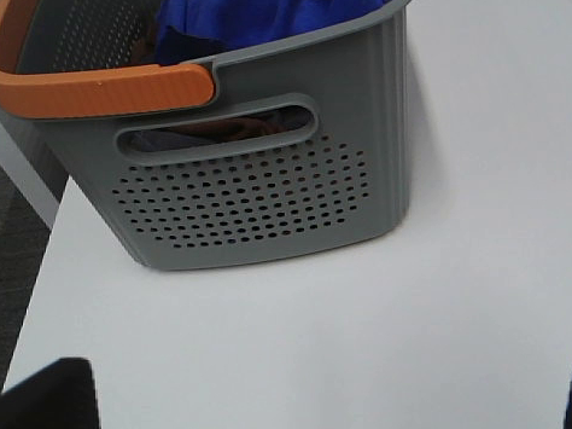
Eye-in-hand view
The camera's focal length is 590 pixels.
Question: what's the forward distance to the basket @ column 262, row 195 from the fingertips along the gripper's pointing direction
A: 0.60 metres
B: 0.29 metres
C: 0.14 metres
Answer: B: 0.29 metres

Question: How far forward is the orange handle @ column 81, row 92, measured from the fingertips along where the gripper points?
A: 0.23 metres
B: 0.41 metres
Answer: A: 0.23 metres

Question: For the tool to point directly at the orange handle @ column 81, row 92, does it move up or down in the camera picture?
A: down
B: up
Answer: B: up

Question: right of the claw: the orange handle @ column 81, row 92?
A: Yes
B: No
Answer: B: No

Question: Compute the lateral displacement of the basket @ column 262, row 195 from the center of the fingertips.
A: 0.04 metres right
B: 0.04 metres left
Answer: B: 0.04 metres left

